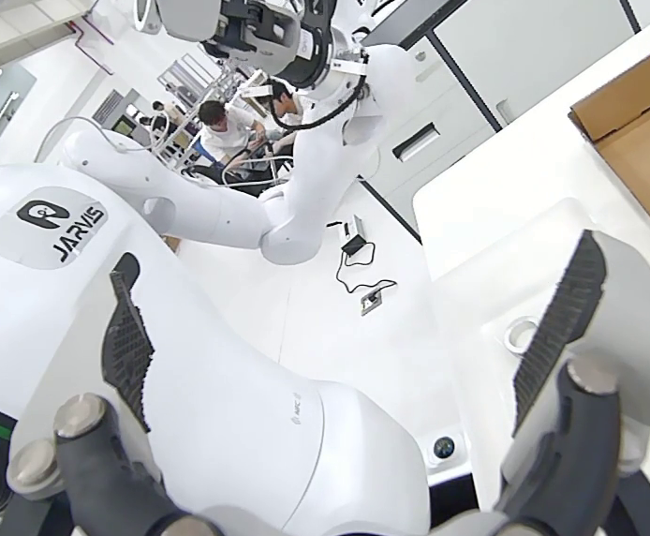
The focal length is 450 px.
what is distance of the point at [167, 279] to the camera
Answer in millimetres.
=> I'd say 437mm.
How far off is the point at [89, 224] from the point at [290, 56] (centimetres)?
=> Estimated: 22.0cm.
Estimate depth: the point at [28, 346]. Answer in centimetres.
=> 30.8cm.
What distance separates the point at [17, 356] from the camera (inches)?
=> 12.0in.
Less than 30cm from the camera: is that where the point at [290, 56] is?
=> no
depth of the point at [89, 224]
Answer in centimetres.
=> Close to 37.4cm.
